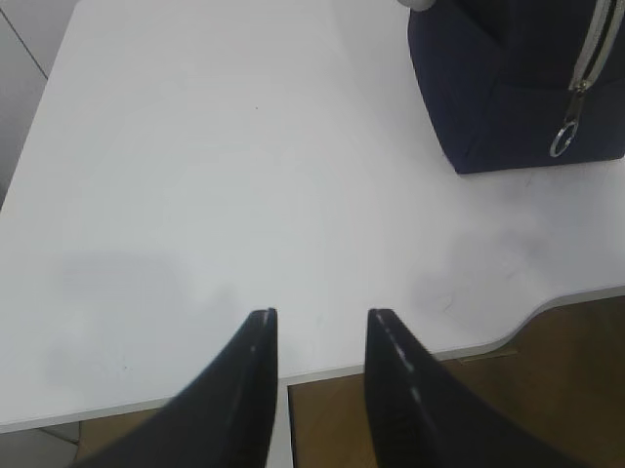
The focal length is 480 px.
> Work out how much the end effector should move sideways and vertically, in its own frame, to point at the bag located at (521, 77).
Right 13.2cm, up 4.8cm
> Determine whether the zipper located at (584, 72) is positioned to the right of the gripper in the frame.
Yes
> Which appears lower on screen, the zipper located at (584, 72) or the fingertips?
The fingertips
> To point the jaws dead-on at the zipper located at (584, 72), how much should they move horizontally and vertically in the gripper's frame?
Right 16.9cm, up 5.2cm
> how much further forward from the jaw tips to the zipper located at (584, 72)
22.4cm
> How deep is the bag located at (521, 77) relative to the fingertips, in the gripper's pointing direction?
22.8cm
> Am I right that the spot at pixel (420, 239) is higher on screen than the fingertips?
Yes
